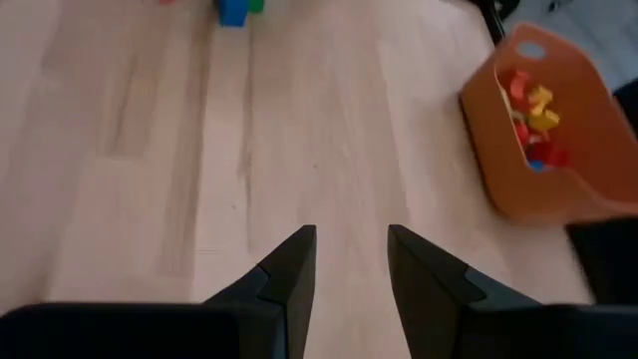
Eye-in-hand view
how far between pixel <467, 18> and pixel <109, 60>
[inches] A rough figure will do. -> around 26in
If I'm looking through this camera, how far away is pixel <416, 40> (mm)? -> around 550mm
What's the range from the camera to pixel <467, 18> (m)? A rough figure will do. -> around 0.66m
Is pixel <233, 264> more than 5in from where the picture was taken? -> yes
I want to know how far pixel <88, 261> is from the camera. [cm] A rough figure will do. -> around 24cm
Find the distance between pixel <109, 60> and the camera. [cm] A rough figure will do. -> around 32cm
